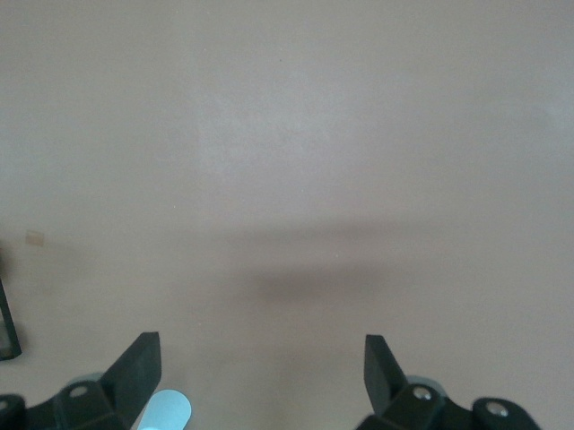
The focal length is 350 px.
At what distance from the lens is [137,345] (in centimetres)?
13.4

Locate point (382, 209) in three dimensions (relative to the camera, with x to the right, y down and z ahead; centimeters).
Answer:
(14.8, -1.1, 55.0)

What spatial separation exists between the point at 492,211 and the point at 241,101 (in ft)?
1.42

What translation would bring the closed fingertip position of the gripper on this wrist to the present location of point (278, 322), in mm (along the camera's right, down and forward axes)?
(-7, 118, 414)

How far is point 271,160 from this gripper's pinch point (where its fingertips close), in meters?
0.41

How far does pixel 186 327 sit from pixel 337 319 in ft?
0.83

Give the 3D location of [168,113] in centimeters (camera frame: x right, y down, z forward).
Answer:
(-18.7, -15.9, 53.3)

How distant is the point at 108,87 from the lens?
528 mm

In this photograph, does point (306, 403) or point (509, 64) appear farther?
point (306, 403)

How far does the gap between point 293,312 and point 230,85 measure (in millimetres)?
374

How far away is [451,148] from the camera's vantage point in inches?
21.13

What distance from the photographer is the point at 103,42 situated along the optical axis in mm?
519

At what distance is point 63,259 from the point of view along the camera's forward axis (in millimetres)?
565

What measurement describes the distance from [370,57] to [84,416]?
54.6 cm

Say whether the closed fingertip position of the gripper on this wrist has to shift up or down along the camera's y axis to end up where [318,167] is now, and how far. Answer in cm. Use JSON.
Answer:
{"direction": "up", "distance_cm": 13.7}

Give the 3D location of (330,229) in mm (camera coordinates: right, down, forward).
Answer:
(66, 21, 556)

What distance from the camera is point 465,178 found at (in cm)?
54.3

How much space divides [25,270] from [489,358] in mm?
790

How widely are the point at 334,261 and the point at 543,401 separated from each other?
0.44 metres

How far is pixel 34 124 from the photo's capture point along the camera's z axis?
1.759 ft

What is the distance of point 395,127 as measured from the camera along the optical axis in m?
0.53

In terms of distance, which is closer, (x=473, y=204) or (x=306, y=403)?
(x=473, y=204)

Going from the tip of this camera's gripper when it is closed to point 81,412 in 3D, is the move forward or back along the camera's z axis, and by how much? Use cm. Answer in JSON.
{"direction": "back", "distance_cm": 6.6}

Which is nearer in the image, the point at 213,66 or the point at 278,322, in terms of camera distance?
the point at 213,66

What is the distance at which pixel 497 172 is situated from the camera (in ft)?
1.77
